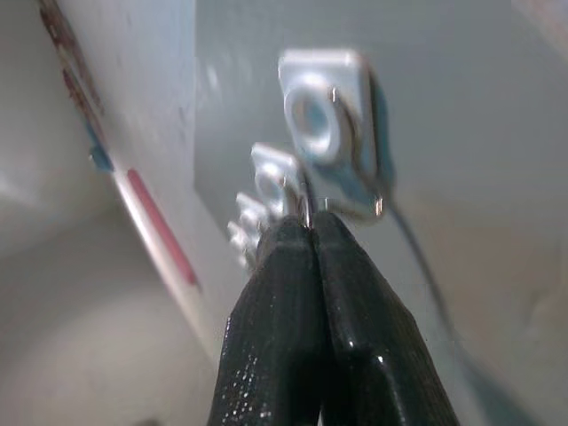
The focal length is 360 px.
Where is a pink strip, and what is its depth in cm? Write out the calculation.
Location: (169, 239)
Edges: (129, 170), (194, 283)
Size in the image = sqrt((194 - 129)^2 + (283 - 170)^2) = 130 px
Real size ≈ 28.5 cm
Distance from the camera = focal length * real size / size in the image = 360 * 28.5 / 130 = 78.9 cm
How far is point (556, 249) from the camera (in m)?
0.088
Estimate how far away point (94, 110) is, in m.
0.813
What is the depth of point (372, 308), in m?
0.062
